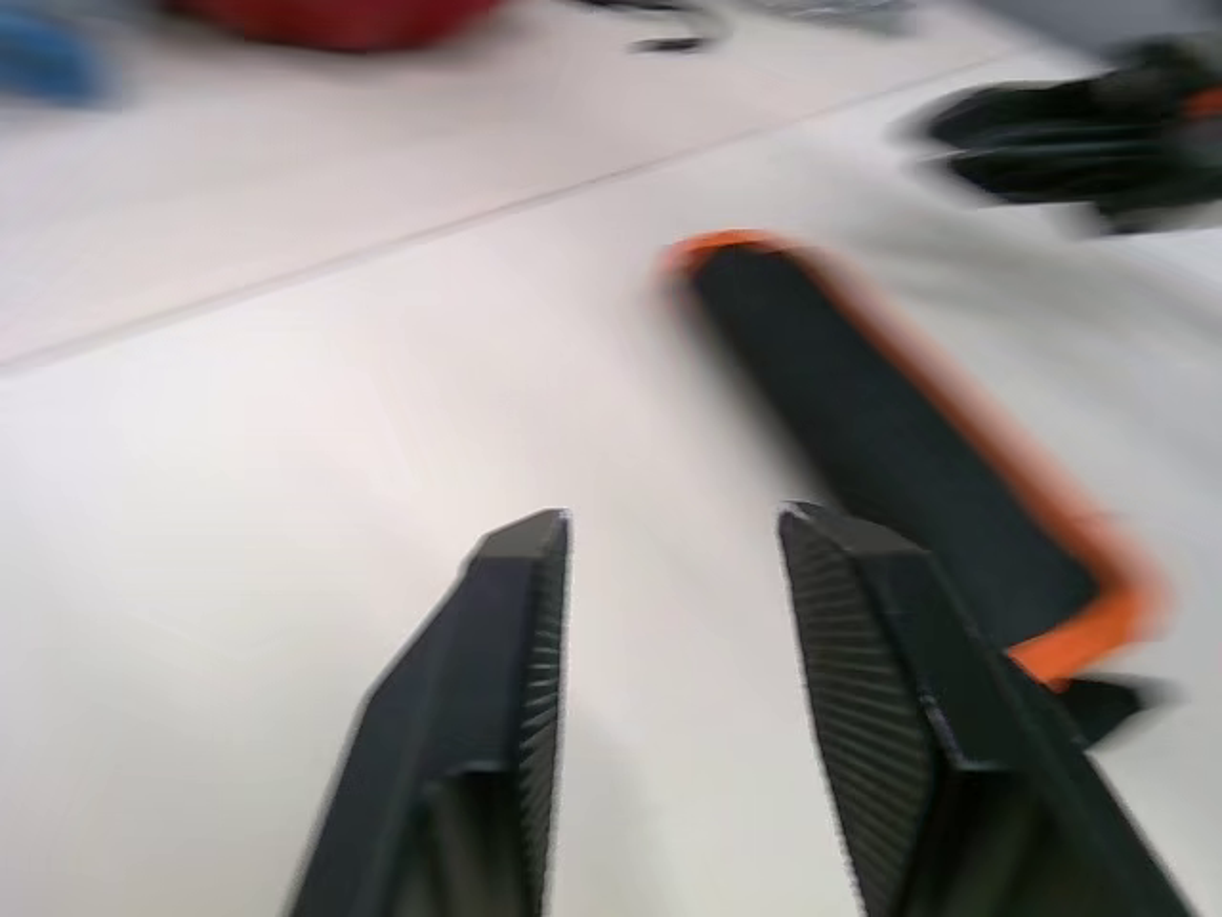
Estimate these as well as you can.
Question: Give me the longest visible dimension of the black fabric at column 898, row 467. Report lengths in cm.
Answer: approximately 14.7 cm

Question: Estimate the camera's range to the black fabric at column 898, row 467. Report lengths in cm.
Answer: approximately 20.4 cm

